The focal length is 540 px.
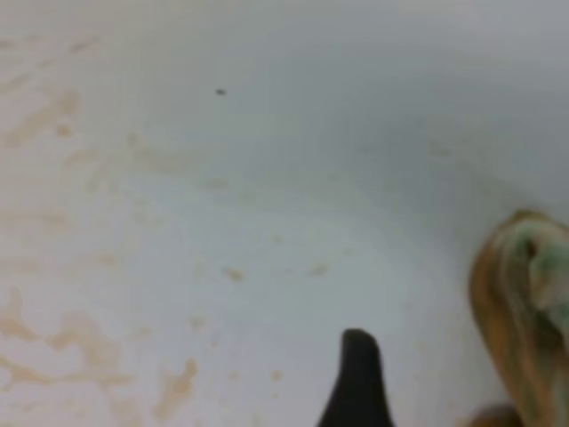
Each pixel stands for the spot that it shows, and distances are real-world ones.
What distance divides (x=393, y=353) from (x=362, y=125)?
9.7 centimetres

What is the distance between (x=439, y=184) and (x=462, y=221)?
1.8cm

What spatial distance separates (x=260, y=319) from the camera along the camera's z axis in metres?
0.227

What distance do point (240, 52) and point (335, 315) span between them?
0.415 feet

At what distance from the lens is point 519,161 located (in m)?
0.222

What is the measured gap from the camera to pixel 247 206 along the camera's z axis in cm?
23.6

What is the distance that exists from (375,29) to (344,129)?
1.88 inches

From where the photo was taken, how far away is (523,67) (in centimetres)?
22.7

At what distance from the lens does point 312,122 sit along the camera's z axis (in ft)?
0.781

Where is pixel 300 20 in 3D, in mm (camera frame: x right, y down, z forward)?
(11, -95, 248)

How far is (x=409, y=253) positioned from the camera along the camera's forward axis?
224 millimetres

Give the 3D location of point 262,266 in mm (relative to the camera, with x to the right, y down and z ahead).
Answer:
(-5, 16, 231)

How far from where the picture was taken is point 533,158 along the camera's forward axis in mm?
221

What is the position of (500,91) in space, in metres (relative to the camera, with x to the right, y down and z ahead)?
(0.094, -0.057, 0.227)

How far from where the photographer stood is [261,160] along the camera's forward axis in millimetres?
238

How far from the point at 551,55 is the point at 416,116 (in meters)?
0.060

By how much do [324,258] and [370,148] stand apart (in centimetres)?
5.2

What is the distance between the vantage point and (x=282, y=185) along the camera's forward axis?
23.5 centimetres
